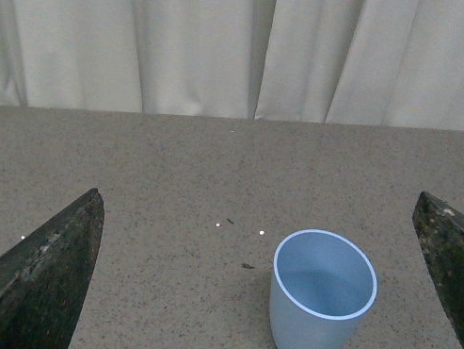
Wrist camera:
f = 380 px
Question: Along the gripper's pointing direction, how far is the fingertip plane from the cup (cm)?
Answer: 14.6 cm

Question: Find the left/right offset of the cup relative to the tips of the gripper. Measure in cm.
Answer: 8.3 cm right

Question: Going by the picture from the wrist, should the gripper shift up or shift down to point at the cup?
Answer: Down

